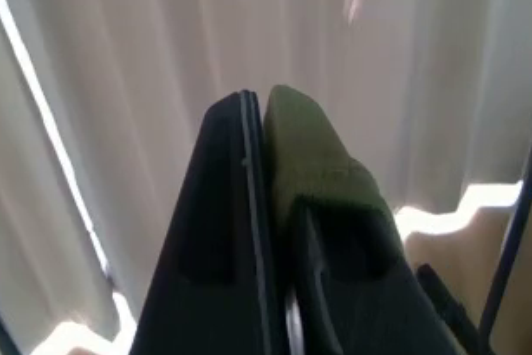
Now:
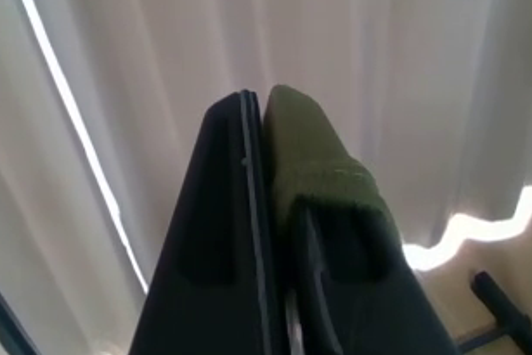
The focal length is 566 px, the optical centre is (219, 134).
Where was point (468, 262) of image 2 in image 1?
[414, 254]
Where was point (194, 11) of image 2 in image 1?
out of view
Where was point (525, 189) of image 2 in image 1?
[469, 186]
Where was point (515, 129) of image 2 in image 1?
[455, 128]
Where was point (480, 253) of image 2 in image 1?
[426, 245]
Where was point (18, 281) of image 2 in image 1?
out of view
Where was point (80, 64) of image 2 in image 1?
[39, 41]
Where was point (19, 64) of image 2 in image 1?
out of view
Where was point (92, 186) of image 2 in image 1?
[52, 154]
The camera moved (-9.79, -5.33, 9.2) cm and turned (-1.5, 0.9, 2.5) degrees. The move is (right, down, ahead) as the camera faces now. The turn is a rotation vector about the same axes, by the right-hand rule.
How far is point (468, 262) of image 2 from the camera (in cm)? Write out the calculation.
Same point in image 1: (414, 254)
Lens distortion: small
Corrected for the turn = (414, 254) rotated by (1.5, -0.9, -2.5) degrees = (408, 230)
Shift in x = 408 − 468 = -60 px
Pixels from centre = 408 − 219 = 189 px
Depth = (focal length × move right − pixels from centre × move ahead) ÷ shift = (566 × (-9.79) − 189 × 9.2) ÷ (-60) = (-5541.14 − 1738.8) ÷ (-60) = -7279.94 ÷ (-60) = 121.3 cm
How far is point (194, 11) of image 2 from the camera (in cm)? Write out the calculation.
Same point in image 1: out of view, so can't triangulate
Depth by eye ≈ 68.9 cm
